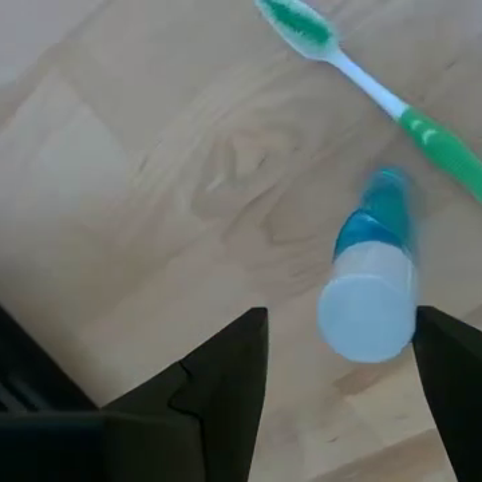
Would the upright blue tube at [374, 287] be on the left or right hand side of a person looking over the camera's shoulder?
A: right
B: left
A
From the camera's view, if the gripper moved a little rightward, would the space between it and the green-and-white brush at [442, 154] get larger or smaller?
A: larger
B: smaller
B
